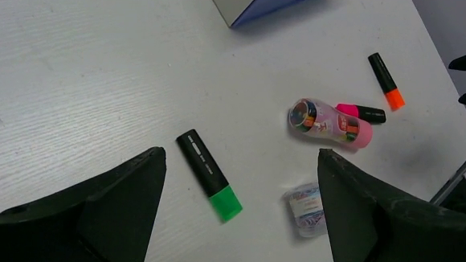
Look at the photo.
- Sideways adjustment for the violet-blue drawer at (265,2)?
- From here, 2.1 cm right.
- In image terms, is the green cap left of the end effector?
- yep
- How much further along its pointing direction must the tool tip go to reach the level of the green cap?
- 6.2 cm forward.
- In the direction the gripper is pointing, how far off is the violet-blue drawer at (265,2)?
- Something like 28.4 cm.
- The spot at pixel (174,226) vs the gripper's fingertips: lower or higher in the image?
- The spot at pixel (174,226) is lower in the image.
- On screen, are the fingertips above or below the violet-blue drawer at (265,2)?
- The fingertips appear below the violet-blue drawer at (265,2) in the photo.
